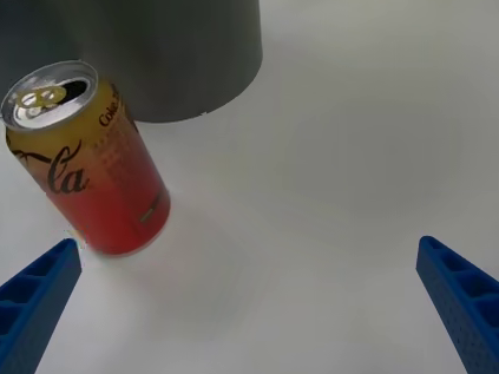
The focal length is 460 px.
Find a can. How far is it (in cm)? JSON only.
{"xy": [73, 133], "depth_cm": 23.5}
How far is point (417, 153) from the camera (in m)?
0.334
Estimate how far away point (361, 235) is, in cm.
29.6
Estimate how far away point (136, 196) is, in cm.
28.2
